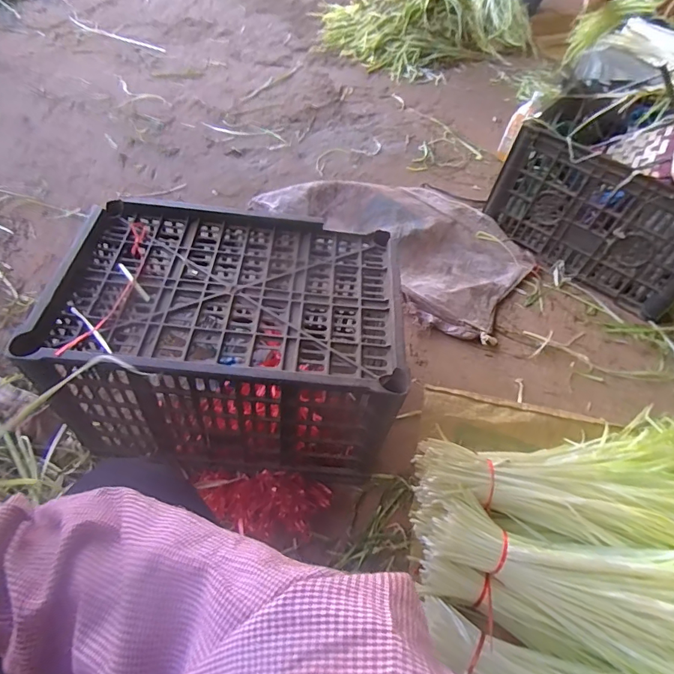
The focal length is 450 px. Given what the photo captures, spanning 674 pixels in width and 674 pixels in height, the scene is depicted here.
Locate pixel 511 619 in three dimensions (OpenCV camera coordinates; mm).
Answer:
(244, 399, 628)

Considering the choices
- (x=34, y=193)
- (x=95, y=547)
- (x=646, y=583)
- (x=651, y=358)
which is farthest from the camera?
(x=34, y=193)

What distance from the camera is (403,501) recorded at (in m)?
0.762

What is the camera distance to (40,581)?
9.94 inches

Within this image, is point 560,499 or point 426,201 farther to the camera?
point 426,201

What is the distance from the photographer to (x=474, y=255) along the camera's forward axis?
118.6 centimetres

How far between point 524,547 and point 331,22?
7.389 feet

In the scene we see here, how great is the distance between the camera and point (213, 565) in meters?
0.229

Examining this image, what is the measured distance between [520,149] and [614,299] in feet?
1.416

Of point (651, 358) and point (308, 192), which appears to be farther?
point (308, 192)

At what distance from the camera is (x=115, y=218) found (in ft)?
2.368

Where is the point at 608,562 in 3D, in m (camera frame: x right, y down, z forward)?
(0.367, 0.307, 0.615)

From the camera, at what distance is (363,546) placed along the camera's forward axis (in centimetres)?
69.2

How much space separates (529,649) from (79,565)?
0.633m

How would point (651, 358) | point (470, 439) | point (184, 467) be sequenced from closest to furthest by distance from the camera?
point (184, 467) < point (470, 439) < point (651, 358)

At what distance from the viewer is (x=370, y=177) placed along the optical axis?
1.389 metres

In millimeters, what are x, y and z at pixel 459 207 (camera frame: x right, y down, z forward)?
(326, -347, 1236)

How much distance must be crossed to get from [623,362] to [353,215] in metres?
0.726

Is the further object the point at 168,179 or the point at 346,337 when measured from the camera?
the point at 168,179

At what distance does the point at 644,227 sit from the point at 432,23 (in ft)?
4.804

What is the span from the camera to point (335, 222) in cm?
118.2

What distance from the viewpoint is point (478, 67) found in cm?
199.7

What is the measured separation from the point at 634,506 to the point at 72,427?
870mm
